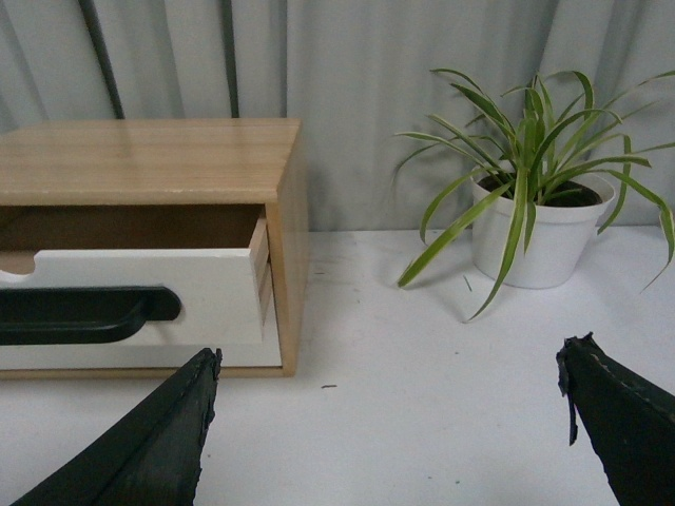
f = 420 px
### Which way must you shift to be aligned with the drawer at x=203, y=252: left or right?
Left, judging by the image.

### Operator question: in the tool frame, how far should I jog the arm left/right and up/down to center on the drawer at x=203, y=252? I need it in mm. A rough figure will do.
The gripper should go 98 millimetres left and 67 millimetres down.

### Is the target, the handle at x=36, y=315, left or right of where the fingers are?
Left, that's it.

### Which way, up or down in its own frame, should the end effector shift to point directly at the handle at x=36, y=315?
To aim directly at the handle at x=36, y=315, the end effector must shift, in its own frame, down.

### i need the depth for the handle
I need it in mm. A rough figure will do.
Roughly 276 millimetres from the viewpoint.

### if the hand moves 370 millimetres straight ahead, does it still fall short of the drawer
No

